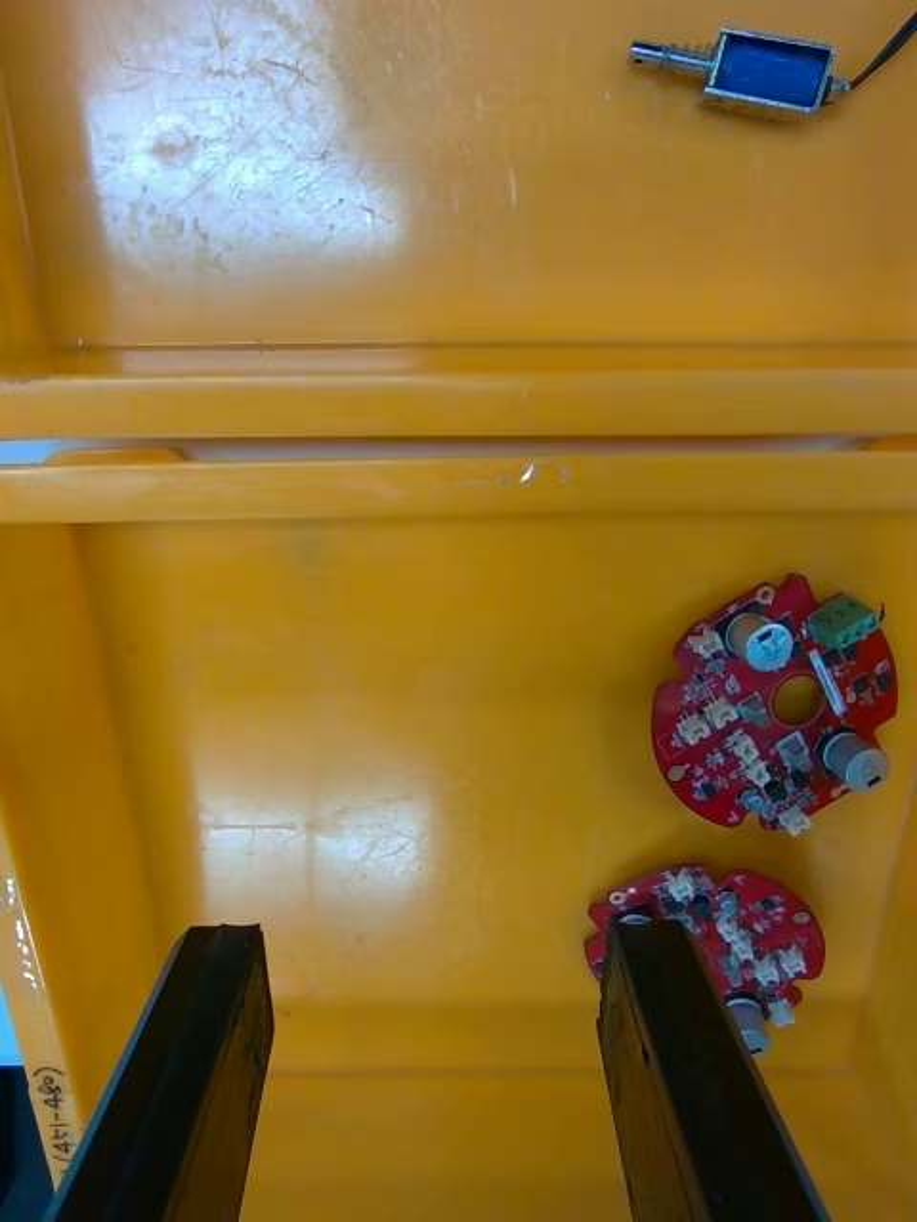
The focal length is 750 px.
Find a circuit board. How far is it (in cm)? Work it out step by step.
Position in the image: (721, 739)
Endpoints: (707, 818), (831, 598)
Size in the image = √((831 - 707)² + (818 - 598)²) = 253 px
Real size ≈ 8.9 cm
Depth = focal length × real size / size in the image = 750 × 8.9 / 253 = 26.4 cm
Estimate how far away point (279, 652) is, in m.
0.270
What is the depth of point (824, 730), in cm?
26.8
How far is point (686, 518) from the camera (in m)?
0.249
